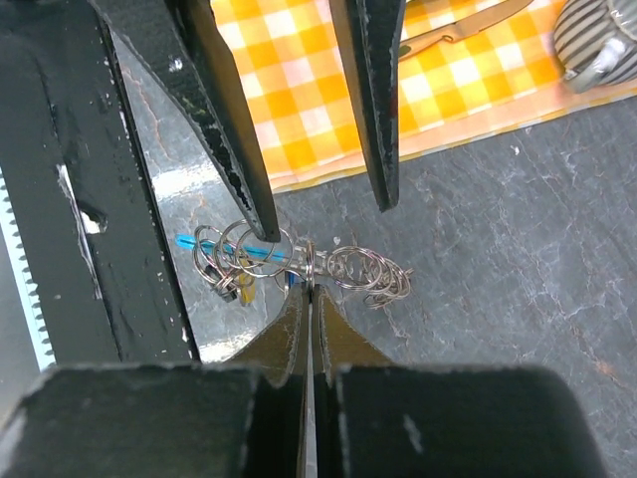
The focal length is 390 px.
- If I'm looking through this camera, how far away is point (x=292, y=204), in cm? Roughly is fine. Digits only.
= 36
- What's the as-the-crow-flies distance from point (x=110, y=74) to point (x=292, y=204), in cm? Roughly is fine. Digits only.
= 21
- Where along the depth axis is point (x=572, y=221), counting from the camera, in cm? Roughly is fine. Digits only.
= 39
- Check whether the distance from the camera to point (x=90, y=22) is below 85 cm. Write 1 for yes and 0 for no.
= 1
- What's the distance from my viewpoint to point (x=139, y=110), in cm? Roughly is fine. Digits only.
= 36
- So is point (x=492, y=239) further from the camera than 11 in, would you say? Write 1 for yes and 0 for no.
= 1
